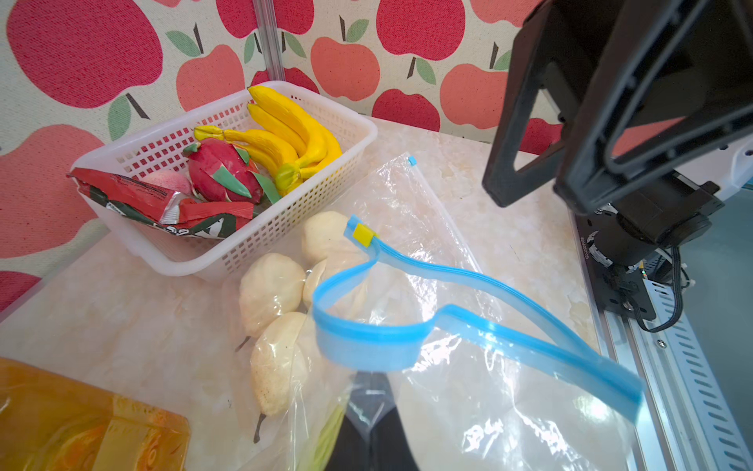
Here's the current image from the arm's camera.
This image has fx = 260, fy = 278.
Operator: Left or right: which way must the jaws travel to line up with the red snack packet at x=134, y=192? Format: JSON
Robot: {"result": "left"}
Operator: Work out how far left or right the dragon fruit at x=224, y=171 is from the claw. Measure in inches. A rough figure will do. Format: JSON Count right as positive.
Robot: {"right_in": -8}
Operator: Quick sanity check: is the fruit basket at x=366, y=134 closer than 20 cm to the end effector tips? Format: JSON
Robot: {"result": false}
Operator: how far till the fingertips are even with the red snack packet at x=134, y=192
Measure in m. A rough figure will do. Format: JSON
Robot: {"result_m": 0.18}
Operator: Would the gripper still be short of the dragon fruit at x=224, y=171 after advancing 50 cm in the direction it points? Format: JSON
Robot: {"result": false}
